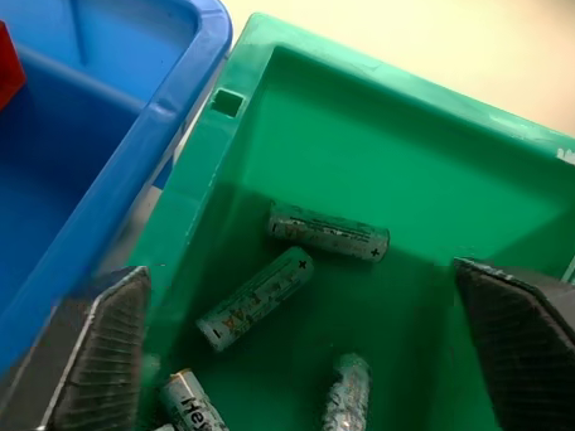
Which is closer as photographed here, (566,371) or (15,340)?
(566,371)

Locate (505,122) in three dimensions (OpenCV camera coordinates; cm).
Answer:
(6.3, -2.7, 15.1)

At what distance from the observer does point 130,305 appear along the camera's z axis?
0.276 ft

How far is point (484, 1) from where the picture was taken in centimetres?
27.0

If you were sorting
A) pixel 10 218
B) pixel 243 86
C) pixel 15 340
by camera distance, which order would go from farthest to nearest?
pixel 10 218 > pixel 243 86 > pixel 15 340

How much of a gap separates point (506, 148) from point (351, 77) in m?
0.050

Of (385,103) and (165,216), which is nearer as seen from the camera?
(165,216)

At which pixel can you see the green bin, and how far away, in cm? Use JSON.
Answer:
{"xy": [391, 132], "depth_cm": 16.2}

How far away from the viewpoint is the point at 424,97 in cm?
14.8

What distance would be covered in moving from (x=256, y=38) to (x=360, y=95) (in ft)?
0.113

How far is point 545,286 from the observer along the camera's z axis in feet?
0.255

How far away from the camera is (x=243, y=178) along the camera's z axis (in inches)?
7.08

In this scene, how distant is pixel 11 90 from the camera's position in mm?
187

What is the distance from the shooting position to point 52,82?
7.65 inches

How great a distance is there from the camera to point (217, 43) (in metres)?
0.150

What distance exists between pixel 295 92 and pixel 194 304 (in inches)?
3.05

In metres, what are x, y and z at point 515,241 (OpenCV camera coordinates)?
(0.076, 0.009, 0.173)

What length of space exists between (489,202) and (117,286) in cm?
13.2
